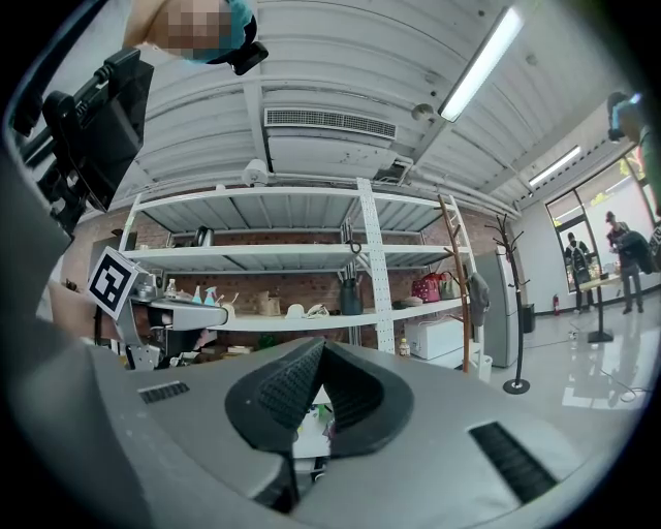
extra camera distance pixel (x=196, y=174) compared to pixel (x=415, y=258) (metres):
0.26
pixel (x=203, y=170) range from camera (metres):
1.63
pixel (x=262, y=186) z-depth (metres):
1.14
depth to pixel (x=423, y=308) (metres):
0.91
